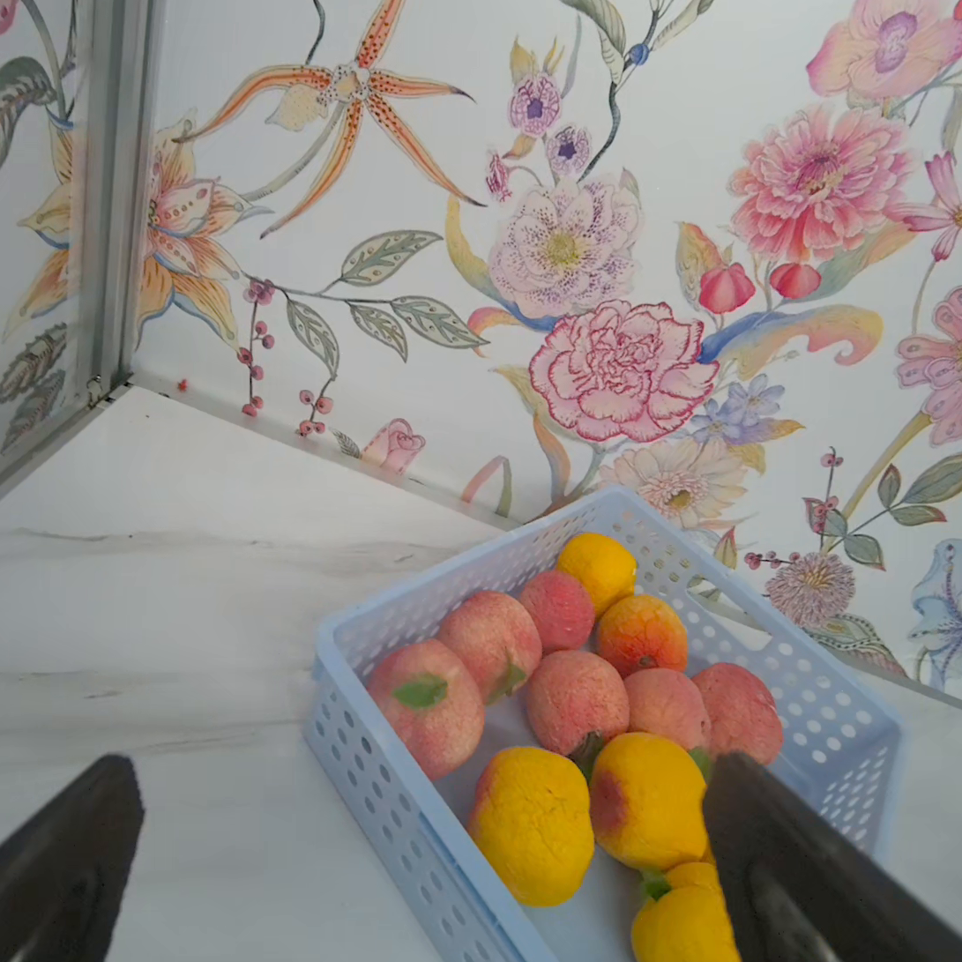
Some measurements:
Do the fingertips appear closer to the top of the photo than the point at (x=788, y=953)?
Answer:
yes
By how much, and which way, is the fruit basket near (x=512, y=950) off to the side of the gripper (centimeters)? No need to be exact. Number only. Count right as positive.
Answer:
+3
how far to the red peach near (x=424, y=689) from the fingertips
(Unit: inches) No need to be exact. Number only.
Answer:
9
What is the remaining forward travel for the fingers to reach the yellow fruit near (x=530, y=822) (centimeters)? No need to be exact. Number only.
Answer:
11
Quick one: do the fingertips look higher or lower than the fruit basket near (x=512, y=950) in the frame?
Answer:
higher
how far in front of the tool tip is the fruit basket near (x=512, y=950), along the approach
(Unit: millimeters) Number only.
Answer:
55
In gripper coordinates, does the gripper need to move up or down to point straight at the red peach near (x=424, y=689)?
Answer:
down
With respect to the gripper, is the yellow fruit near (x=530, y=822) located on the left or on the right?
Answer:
right
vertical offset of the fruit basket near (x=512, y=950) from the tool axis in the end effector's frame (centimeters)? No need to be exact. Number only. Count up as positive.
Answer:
-16
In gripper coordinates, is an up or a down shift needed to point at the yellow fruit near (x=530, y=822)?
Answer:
down
